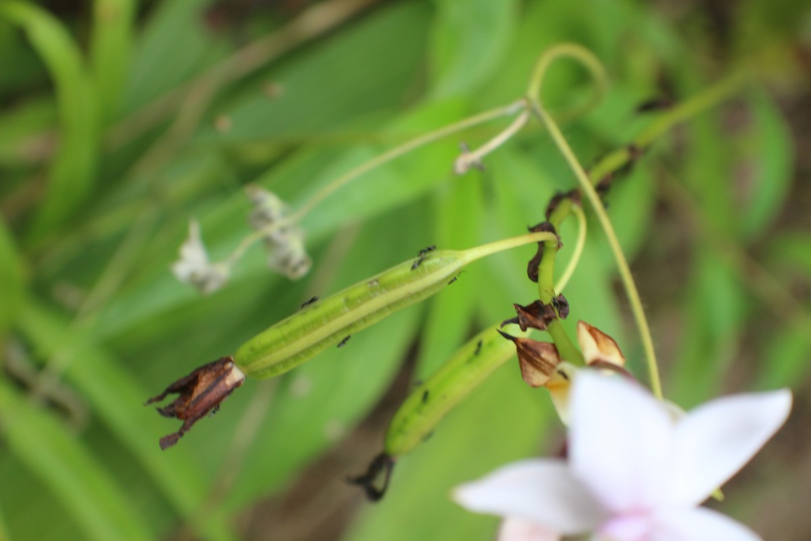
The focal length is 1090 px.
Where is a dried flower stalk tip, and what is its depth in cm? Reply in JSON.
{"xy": [199, 395], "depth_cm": 15.2}
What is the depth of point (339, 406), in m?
0.284
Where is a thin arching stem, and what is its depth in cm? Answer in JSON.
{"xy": [591, 190], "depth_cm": 17.3}
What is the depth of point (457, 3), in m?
0.257
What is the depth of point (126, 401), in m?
0.270
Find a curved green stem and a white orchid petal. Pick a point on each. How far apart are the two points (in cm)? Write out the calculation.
Curved green stem: at (369, 168), depth ≈ 19.2 cm
White orchid petal: at (534, 496), depth ≈ 12.8 cm
Gap in the image plane ≈ 4.9 cm
Depth gap = 19.2 − 12.8 = 6.4 cm
Distance = √(gap in the image plane² + depth gap²) = √(4.9² + 6.4²) = 8.1 cm
